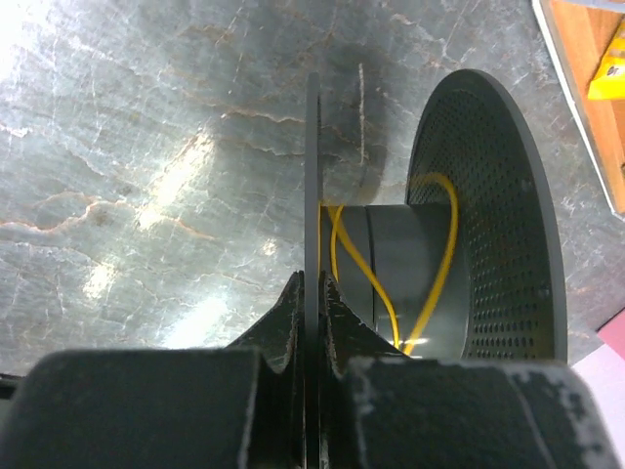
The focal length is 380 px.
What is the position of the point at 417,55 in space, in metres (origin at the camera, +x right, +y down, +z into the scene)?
(0.062, -0.112, 0.237)

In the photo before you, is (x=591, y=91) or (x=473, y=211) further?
(x=591, y=91)

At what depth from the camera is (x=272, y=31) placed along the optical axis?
0.664 ft

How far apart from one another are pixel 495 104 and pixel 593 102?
24.2 centimetres

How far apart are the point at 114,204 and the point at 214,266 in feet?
0.271

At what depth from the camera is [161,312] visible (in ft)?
0.975

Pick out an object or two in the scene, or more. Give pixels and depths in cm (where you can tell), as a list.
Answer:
- thin flange (312, 166): 10.5 cm
- cables (449, 243)

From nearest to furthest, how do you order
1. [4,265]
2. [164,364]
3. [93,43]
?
[164,364] < [93,43] < [4,265]

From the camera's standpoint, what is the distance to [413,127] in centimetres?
26.9

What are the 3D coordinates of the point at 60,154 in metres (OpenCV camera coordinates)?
(-0.140, -0.044, 0.205)

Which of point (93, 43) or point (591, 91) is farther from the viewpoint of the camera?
point (591, 91)

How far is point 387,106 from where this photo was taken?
0.253 meters

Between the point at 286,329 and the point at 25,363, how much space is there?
297 mm

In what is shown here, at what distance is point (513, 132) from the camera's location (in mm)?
114

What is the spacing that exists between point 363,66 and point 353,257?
0.130 m

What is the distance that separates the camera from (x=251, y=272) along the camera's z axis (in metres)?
0.302

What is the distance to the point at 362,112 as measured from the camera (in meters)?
0.249

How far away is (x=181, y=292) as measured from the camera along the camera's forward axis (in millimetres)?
292
